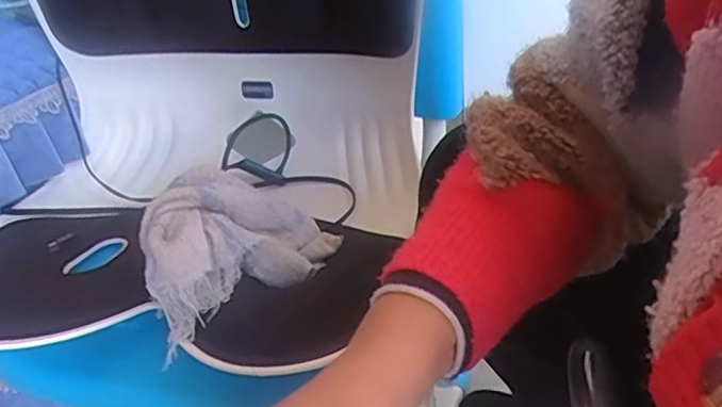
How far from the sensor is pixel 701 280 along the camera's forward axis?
233 millimetres

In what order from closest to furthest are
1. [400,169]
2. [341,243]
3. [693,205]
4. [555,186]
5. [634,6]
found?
[693,205] < [634,6] < [555,186] < [341,243] < [400,169]

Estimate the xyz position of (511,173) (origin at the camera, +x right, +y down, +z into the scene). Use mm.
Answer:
(78, -16, 320)

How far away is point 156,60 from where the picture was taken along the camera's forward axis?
0.661 m

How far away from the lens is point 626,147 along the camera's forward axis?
317mm

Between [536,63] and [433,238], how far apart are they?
0.413ft

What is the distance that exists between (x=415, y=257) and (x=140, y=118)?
1.610 ft

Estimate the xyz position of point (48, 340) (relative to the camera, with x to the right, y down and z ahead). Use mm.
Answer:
(-224, 98, 442)

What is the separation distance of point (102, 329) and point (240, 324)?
113 millimetres

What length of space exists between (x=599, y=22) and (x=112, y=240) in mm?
479

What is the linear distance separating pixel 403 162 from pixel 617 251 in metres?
0.292

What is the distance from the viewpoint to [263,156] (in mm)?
676

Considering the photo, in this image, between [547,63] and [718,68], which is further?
[547,63]

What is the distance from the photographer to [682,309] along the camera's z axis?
0.242m

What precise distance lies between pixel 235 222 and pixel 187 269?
0.065 metres

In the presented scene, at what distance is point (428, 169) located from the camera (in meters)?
0.509

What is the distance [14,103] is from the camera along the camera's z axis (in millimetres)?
586

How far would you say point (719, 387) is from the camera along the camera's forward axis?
0.217m

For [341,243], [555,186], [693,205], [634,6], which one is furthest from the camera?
[341,243]

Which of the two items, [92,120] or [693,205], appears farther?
[92,120]

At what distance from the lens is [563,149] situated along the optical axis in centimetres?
32.7

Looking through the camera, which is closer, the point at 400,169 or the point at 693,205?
the point at 693,205

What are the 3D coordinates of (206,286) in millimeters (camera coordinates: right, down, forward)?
(-111, 59, 443)
